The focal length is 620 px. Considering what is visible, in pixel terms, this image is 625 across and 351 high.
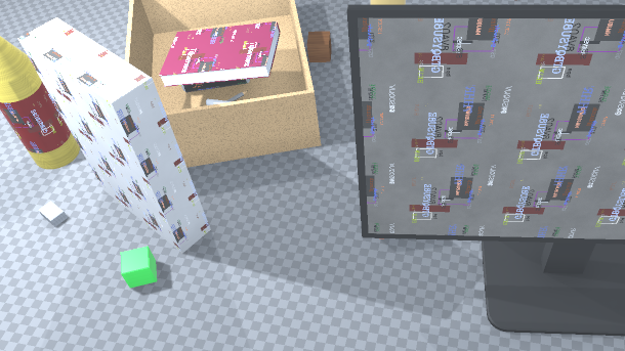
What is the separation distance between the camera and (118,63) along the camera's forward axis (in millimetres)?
767

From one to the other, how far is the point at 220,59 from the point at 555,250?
628mm

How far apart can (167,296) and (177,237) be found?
85mm

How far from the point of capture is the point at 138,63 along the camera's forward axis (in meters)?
1.14

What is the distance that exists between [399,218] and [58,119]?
609mm

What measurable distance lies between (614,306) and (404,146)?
392 mm

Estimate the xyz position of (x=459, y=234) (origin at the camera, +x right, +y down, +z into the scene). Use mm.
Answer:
(190, 77, 779)

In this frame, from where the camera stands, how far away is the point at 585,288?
0.82m

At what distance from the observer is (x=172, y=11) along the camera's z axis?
1.29 metres

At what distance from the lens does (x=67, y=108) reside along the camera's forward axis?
0.87m

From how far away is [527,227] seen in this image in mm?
753

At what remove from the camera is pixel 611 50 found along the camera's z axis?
0.55 metres

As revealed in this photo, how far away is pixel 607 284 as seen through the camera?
81.8cm

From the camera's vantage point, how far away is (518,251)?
2.853ft

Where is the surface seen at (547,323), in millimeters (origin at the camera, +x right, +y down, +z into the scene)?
(313, 198, 790)

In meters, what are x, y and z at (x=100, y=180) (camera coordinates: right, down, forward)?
(-0.334, 0.010, 1.013)
